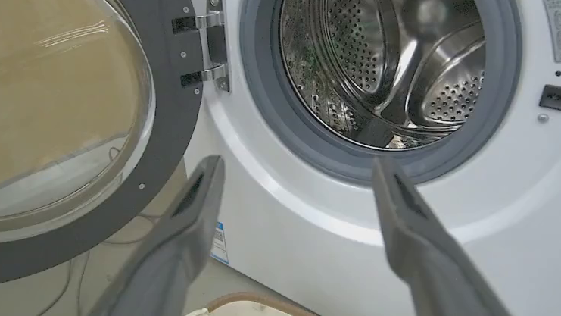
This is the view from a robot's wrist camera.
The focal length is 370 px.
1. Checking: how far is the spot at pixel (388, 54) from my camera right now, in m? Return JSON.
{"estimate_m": 0.768}
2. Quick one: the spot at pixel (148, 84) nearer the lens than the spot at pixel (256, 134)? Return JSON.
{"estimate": true}
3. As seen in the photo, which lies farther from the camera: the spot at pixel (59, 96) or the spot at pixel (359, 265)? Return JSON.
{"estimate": "spot at pixel (359, 265)"}
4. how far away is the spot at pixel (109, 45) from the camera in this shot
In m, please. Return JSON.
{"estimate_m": 0.389}
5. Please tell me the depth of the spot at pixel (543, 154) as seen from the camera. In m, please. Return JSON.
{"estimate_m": 0.349}
